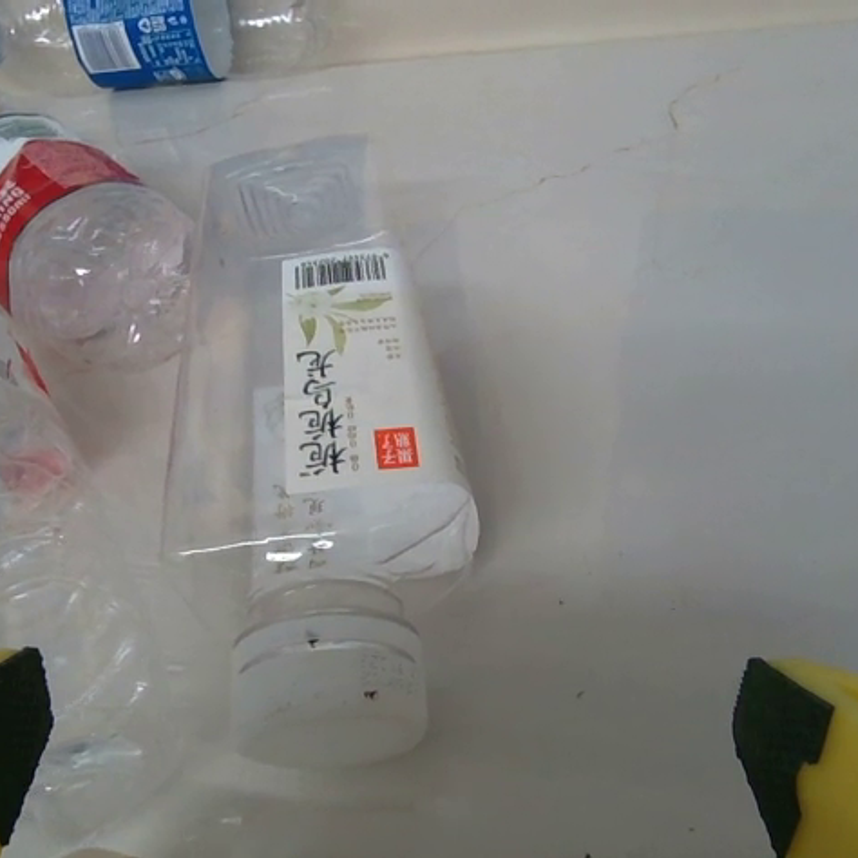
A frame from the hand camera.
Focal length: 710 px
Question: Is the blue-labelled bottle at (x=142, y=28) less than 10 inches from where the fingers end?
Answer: No.

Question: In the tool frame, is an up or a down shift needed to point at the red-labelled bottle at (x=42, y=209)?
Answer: up

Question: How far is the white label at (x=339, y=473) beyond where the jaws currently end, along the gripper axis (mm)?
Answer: 66

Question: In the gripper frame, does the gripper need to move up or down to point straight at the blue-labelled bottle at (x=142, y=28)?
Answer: up

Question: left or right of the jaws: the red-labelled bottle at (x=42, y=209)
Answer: left

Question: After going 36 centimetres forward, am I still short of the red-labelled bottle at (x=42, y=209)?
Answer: No.

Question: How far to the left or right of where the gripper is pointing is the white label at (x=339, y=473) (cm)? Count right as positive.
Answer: -1.1

